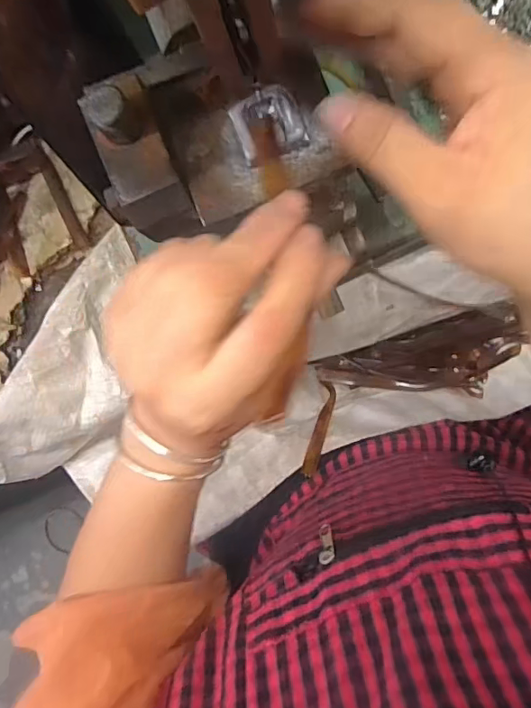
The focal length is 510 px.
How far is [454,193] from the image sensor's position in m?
0.182

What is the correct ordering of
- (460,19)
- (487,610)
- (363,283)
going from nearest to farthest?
(460,19) < (487,610) < (363,283)

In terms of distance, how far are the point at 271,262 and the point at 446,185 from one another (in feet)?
0.225

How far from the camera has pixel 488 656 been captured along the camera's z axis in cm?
21.1

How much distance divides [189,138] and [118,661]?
0.948 ft

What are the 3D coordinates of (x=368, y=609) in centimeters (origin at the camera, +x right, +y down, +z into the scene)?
(5.2, 12.9, 25.0)

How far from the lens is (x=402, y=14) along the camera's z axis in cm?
18.2

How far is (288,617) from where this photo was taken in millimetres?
272

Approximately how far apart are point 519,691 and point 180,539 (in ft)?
0.652

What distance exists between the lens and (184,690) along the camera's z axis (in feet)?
0.875

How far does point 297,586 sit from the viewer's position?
289mm

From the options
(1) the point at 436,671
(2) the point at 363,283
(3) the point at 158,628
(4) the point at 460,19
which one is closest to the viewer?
(4) the point at 460,19

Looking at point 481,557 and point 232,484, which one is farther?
point 232,484

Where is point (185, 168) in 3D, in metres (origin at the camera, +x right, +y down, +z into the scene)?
(-0.039, -0.092, 0.258)

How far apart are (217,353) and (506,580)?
0.183 metres

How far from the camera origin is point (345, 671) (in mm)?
228

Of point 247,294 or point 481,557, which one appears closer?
point 247,294

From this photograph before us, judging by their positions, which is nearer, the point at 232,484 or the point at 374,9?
the point at 374,9

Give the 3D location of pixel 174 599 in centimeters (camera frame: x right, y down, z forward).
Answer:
(-5.8, 15.7, 32.2)

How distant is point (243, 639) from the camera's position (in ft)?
0.912

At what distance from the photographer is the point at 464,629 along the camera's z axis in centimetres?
22.2

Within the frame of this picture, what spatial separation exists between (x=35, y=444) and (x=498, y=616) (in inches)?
16.85

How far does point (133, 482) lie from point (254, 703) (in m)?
0.135
